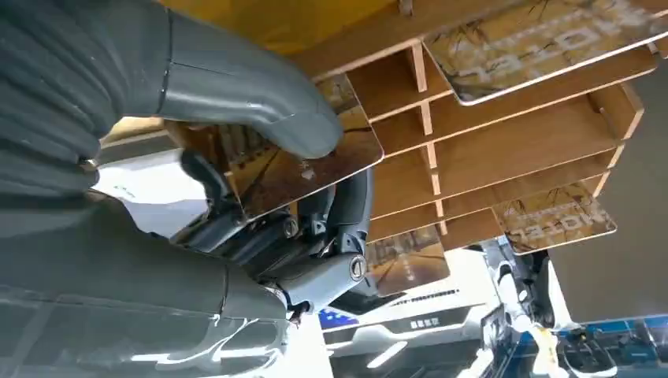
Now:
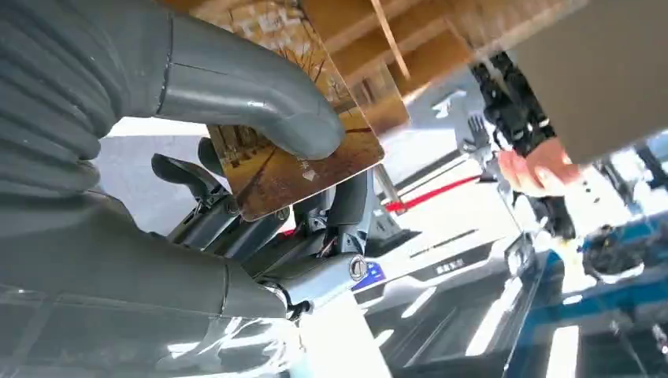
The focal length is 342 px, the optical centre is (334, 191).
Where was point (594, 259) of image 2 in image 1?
[569, 353]
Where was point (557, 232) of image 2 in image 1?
[537, 318]
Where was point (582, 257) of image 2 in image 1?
[557, 345]
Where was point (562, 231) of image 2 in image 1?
[541, 317]
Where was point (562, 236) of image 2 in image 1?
[541, 323]
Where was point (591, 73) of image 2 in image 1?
[597, 241]
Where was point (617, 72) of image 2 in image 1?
[619, 249]
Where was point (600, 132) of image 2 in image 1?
[598, 298]
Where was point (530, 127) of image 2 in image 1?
hidden
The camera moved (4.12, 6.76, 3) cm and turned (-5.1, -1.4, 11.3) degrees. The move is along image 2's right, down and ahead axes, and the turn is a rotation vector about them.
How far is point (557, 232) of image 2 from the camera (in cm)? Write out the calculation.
Same point in image 1: (537, 318)
Lens distortion: small
Corrected for the turn = (537, 318) rotated by (5.1, 1.4, -11.3) degrees = (561, 244)
Parallax in y = 244 − 232 = 12 px
Pixels from centre = 244 − 191 = 53 px
Depth = (focal length × move down − pixels from centre × move ahead) / parallax = (342 × 6.76 − 53 × 3) / 12 = (2311.92 − 159) / 12 = 2152.92 / 12 = 179.4 cm
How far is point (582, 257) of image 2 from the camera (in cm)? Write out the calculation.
Same point in image 1: (557, 345)
Lens distortion: small
Corrected for the turn = (557, 345) rotated by (5.1, 1.4, -11.3) degrees = (585, 266)
Parallax in y = 266 − 257 = 9 px, too small to triangulate
Depth ≈ 182.9 cm
